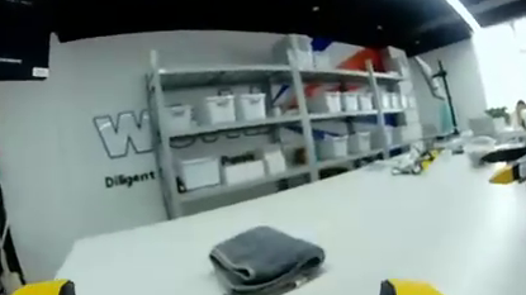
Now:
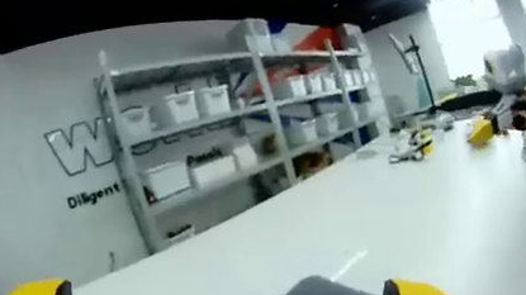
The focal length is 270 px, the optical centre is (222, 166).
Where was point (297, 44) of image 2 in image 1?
[339, 63]
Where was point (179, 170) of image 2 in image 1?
[211, 166]
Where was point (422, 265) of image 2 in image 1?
[367, 239]
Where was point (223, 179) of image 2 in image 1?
[251, 180]
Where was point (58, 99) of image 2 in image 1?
[110, 89]
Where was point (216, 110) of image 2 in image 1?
[252, 116]
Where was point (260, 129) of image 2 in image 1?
[293, 140]
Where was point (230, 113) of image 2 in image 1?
[264, 119]
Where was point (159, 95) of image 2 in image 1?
[202, 96]
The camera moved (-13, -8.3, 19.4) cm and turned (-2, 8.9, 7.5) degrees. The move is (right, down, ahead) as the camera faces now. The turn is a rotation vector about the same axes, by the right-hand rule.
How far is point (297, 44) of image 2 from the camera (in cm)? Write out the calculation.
Match in image 1: (339, 63)
Lens distortion: too large to triangulate
Depth ≈ 405.9 cm
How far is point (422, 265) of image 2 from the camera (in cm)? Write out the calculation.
Match in image 1: (367, 239)
Lens distortion: too large to triangulate
Depth ≈ 38.9 cm
